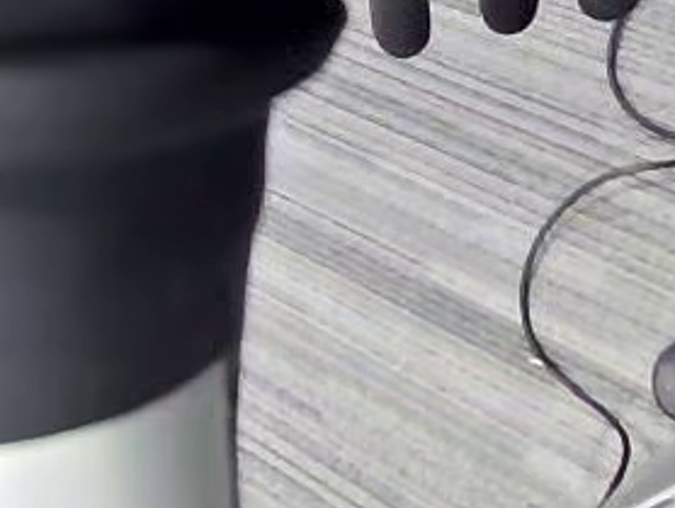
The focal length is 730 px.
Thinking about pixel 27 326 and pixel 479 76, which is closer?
pixel 27 326

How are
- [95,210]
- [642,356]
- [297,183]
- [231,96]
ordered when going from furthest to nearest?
[297,183], [642,356], [95,210], [231,96]

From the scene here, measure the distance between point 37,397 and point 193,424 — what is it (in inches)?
0.68

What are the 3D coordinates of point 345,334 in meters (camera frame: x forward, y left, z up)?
(0.650, -0.008, -0.067)

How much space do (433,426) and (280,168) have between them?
0.862ft

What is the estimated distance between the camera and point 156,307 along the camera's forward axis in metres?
0.088

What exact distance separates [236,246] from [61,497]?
26mm

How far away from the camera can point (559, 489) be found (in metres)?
0.573

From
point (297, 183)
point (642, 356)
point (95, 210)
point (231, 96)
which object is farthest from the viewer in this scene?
point (297, 183)

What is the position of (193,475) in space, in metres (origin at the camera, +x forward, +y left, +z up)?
(0.102, 0.018, -0.028)

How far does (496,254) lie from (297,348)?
19.8 cm

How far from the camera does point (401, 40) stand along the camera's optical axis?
0.599 ft

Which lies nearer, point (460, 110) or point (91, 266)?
point (91, 266)

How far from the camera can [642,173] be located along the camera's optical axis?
0.552m

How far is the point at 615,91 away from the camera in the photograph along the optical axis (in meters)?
0.558

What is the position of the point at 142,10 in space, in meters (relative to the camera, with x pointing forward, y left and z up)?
(0.049, 0.013, 0.016)

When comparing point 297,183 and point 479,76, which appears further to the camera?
point 297,183

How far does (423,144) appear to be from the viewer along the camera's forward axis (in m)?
0.619

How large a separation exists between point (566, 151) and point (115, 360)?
1.748 feet

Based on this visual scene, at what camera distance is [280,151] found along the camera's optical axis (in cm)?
67.7

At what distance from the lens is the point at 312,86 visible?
66.2 cm

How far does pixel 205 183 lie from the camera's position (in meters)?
0.062

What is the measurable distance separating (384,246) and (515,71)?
186 mm
